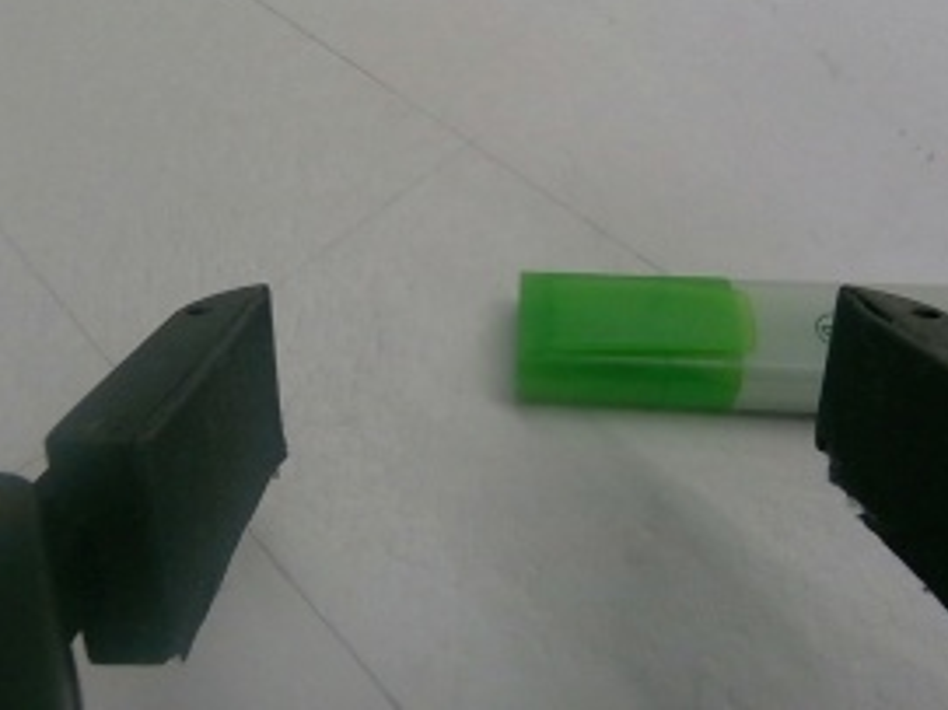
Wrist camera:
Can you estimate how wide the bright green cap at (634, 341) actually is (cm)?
Roughly 2.3 cm.
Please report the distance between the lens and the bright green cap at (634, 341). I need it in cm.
Roughly 13.7 cm.
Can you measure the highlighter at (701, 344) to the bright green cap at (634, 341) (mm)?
Roughly 12 mm.
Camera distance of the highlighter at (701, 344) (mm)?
Roughly 136 mm.
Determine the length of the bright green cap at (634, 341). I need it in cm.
Roughly 4.2 cm.
